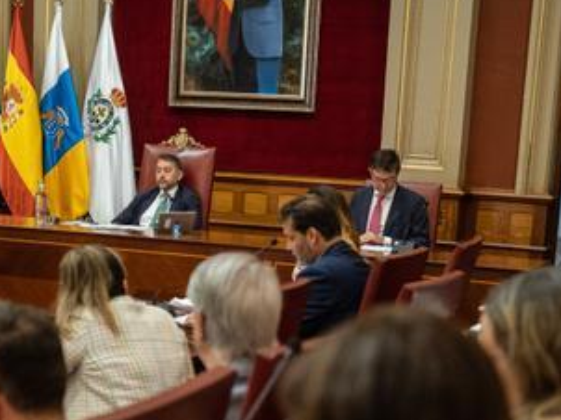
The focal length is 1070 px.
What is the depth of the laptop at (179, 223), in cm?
563.5
